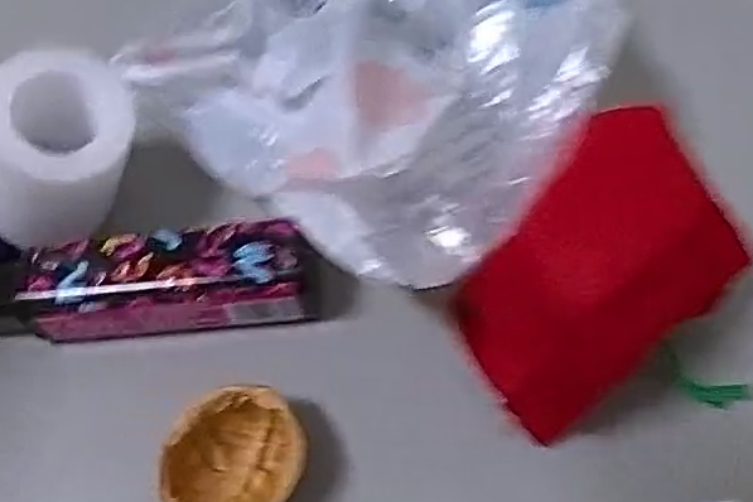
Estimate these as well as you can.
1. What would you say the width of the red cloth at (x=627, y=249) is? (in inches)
1.6 inches
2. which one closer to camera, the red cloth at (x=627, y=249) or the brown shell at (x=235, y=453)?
the red cloth
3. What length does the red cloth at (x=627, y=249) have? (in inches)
2.7 inches
